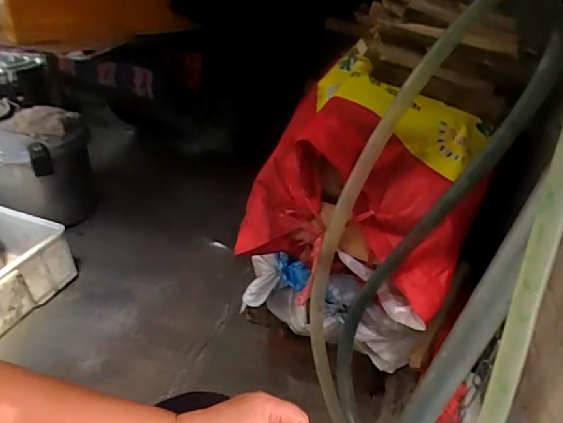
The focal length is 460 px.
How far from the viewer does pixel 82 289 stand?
1.34 m

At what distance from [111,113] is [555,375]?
2.18 metres

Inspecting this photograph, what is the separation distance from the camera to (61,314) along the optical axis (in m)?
1.29

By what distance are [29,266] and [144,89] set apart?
757 millimetres

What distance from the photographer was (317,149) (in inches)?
21.10

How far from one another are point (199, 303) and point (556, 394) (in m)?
0.99

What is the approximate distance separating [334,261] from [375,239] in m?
0.06

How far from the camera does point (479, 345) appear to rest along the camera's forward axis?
0.42 m

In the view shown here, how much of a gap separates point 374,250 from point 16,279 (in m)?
1.02

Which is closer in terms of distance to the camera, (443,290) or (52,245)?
(443,290)

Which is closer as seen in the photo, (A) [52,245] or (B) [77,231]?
(A) [52,245]

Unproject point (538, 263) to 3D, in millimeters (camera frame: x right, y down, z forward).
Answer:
(181, 36, 321)

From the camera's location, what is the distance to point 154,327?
4.002ft

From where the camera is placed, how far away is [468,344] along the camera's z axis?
42.7cm

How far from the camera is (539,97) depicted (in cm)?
39.0

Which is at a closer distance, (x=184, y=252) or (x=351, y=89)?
(x=351, y=89)

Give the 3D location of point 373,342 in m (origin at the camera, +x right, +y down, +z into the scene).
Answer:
(0.130, 0.184, 0.645)

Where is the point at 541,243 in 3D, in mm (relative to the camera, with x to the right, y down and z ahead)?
(181, 22, 318)

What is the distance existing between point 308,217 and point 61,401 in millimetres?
343

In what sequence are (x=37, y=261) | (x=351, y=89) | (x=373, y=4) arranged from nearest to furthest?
1. (x=351, y=89)
2. (x=373, y=4)
3. (x=37, y=261)

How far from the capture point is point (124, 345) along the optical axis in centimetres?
119.1

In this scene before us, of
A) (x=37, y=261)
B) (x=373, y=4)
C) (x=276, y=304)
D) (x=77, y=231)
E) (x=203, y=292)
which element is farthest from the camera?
(x=77, y=231)

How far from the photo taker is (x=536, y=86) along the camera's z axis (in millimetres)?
385
